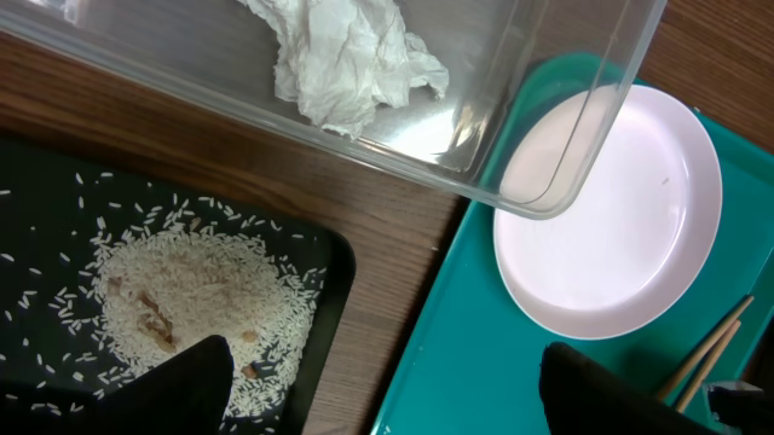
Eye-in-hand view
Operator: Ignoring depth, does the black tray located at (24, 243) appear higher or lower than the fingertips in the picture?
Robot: higher
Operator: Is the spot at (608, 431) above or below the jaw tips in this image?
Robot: below
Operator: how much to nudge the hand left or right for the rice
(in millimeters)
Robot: 116 millimetres to the left
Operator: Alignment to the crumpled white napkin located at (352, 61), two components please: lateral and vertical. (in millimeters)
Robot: 19 millimetres to the left, 56 millimetres up
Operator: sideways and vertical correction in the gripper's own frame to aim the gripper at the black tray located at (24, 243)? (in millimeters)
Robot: 212 millimetres to the left, 41 millimetres down
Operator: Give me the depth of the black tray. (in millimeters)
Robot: 227 millimetres
